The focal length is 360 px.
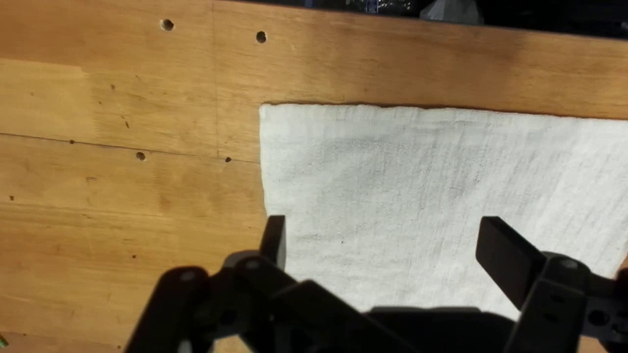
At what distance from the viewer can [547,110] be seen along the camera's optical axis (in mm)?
313

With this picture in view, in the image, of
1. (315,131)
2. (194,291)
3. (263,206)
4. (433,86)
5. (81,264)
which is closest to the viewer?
(194,291)

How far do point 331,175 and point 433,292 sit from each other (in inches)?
7.30

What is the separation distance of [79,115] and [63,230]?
0.495 ft

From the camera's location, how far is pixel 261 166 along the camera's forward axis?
36.0cm

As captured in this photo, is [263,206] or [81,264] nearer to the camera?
[263,206]

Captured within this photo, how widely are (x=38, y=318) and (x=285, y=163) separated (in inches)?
16.73

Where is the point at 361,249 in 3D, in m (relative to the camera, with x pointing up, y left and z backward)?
(-0.078, -0.050, -0.392)

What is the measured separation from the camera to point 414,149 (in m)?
0.337

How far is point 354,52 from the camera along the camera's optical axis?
0.305 m

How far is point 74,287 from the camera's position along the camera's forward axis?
456 mm

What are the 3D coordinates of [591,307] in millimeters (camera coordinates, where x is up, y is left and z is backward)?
(-40, -86, -112)

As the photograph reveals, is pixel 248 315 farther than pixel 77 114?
No

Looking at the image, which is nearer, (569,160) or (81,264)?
(569,160)

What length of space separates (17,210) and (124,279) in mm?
142

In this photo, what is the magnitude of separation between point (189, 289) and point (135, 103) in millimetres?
298

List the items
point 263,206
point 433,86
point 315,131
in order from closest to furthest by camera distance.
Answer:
1. point 433,86
2. point 315,131
3. point 263,206

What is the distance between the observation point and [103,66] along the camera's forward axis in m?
0.331

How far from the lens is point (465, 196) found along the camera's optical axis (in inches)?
13.87

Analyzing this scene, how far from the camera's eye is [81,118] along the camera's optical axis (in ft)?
1.168

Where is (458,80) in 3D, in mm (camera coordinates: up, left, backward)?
(84, -123, -308)

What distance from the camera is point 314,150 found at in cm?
34.6

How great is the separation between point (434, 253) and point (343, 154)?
0.491 ft
